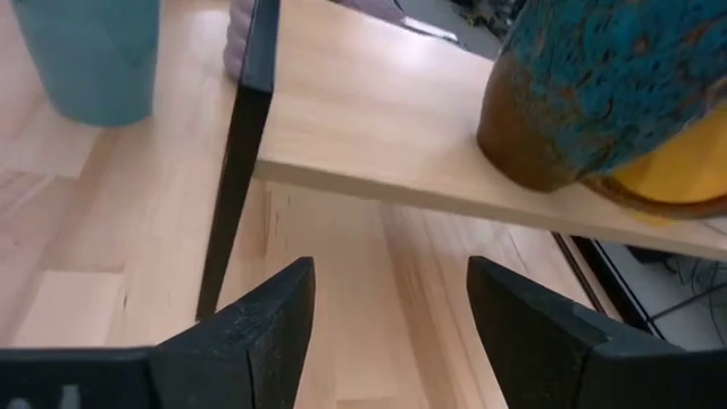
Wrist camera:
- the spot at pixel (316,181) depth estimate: 16.0 centimetres
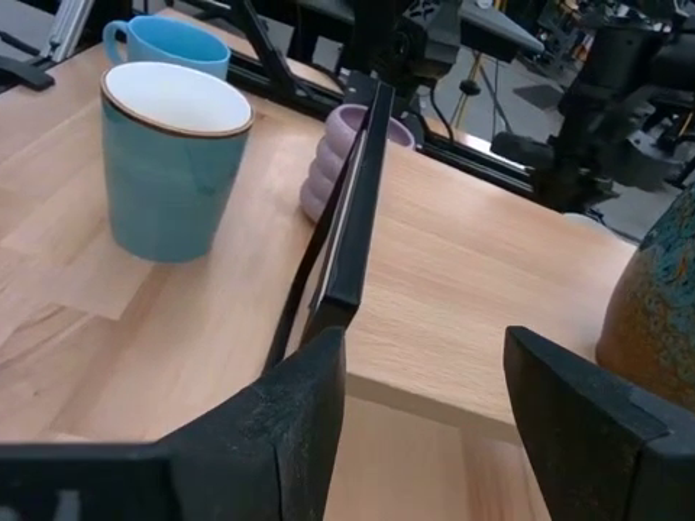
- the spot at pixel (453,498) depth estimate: 30.2 centimetres
